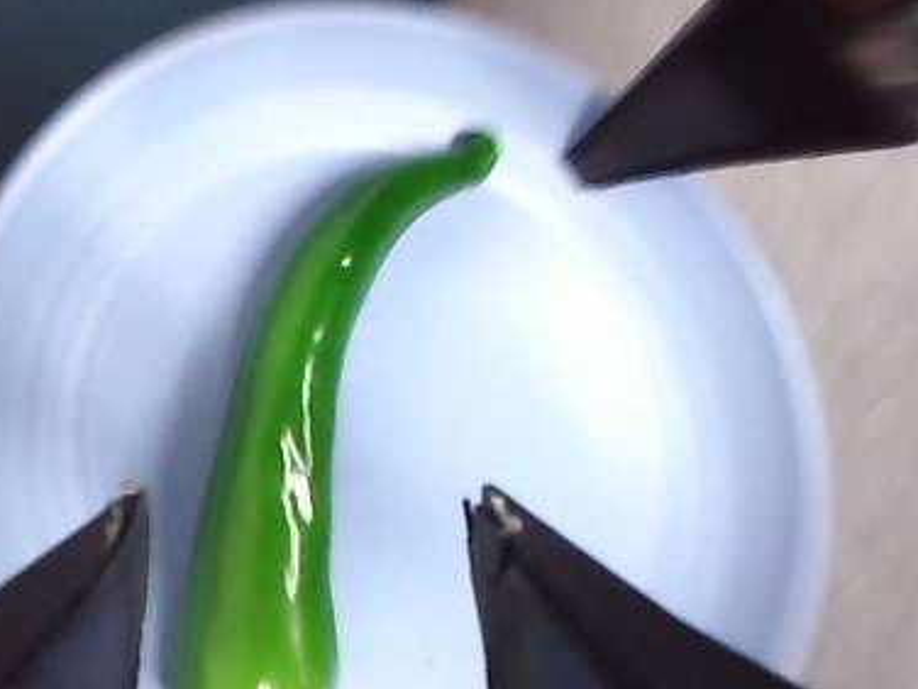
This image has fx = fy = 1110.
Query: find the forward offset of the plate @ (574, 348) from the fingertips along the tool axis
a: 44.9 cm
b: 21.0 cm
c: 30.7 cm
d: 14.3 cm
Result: b
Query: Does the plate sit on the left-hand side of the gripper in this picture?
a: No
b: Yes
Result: a
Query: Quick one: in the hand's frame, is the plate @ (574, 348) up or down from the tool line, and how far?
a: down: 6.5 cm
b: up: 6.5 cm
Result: a
